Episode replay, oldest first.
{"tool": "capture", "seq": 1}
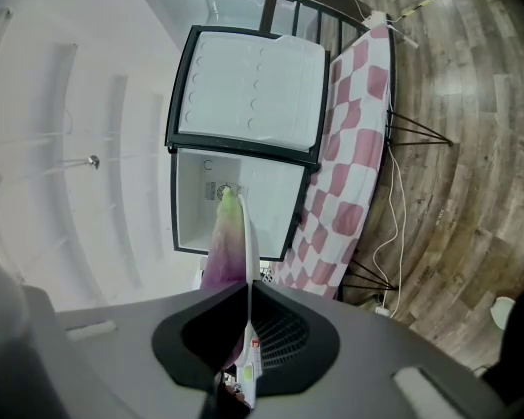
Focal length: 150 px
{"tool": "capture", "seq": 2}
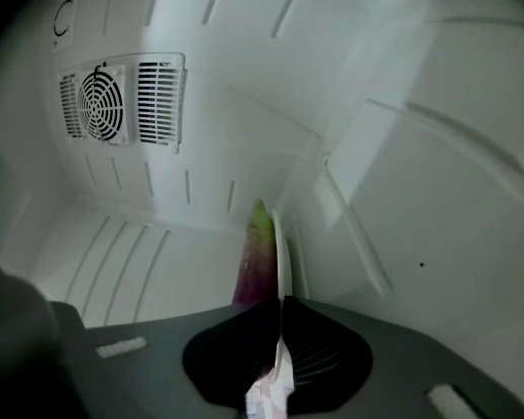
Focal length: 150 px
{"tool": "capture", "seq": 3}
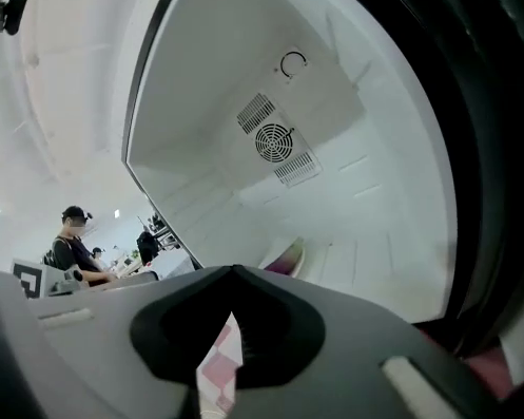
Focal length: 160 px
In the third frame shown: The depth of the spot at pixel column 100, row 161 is 250cm.
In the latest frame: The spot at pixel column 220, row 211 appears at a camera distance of 39cm.
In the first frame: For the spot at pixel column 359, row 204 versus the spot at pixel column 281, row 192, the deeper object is the spot at pixel column 281, row 192.
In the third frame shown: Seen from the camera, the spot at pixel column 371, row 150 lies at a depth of 25cm.
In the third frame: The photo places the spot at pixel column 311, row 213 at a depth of 38cm.
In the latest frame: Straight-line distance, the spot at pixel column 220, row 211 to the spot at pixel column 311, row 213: 22cm.
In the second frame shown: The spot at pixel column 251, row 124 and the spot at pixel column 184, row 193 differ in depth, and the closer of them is the spot at pixel column 251, row 124.
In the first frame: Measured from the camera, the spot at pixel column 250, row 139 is 40cm away.
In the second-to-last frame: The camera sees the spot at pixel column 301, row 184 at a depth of 17cm.
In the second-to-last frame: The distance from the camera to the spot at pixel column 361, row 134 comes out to 9cm.
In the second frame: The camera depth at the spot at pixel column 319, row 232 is 12cm.
